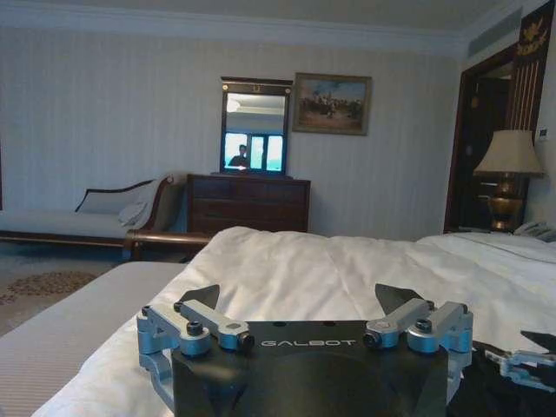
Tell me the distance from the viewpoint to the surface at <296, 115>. 362.3 cm
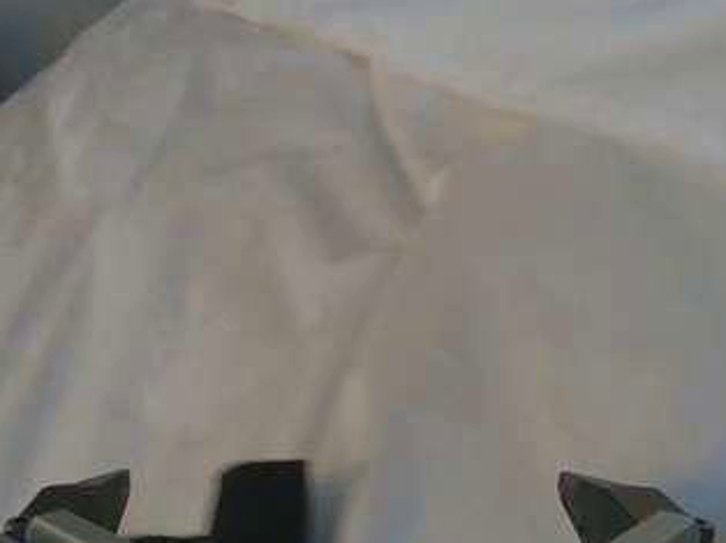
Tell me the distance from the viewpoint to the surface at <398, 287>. 33.8 cm
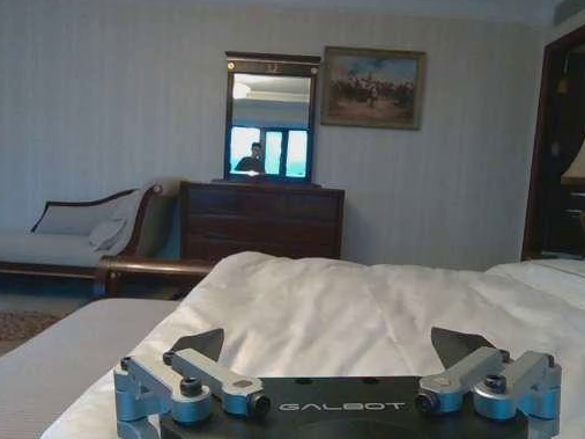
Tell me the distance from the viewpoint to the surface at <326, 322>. 97.3 cm
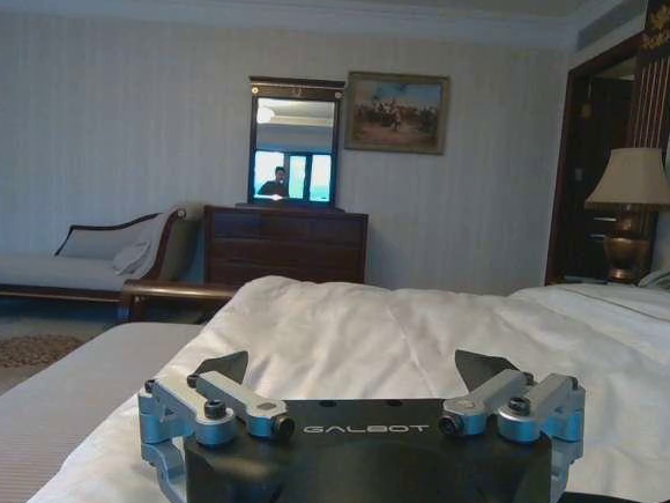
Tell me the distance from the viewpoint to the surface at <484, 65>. 364.8 cm
